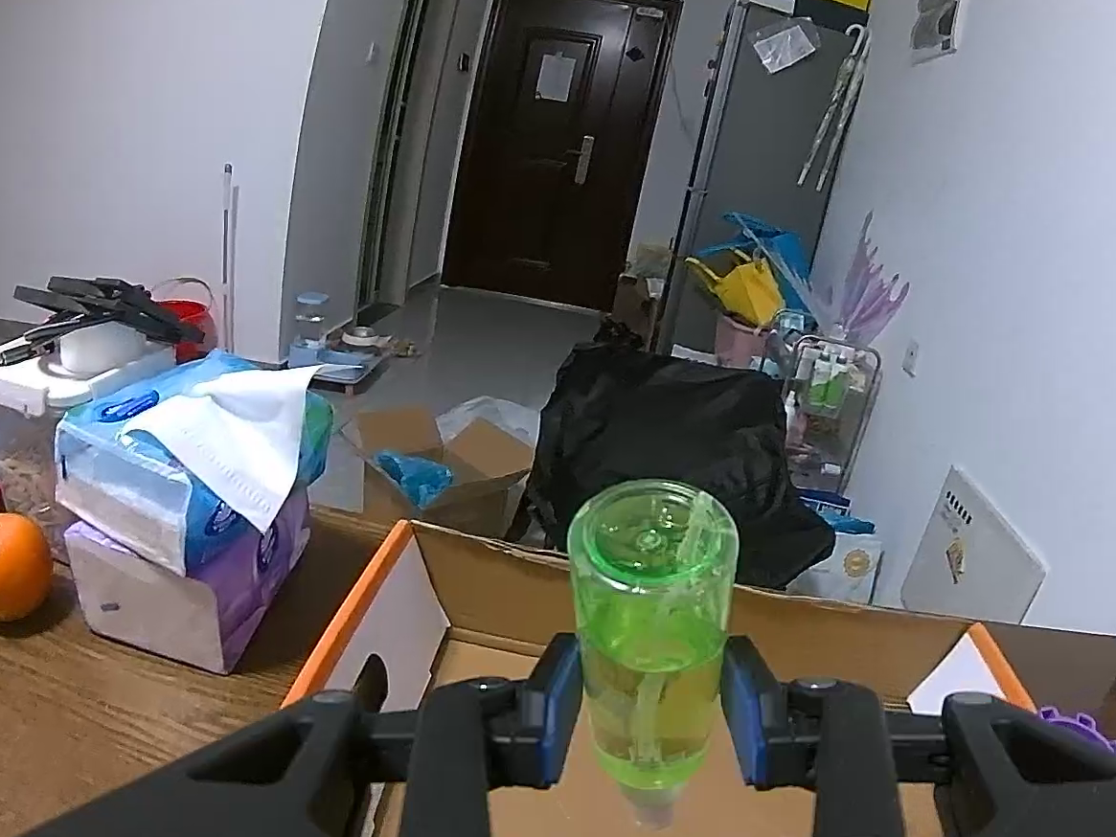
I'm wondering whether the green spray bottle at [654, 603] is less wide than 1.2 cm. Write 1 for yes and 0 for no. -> 0
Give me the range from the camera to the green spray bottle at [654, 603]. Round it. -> about 12 cm
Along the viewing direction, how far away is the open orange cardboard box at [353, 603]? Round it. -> about 28 cm
